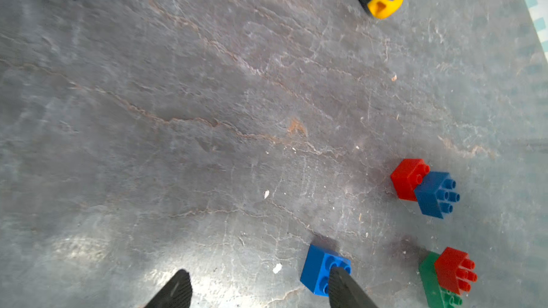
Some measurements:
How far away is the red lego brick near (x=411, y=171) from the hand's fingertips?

I estimate 20.4 centimetres.

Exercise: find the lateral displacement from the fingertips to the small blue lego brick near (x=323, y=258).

5.5 centimetres to the right, more or less.

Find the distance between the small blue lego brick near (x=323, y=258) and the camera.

That's 16.7 centimetres.

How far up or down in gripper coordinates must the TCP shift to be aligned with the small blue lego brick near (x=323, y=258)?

It's 5.1 centimetres down.

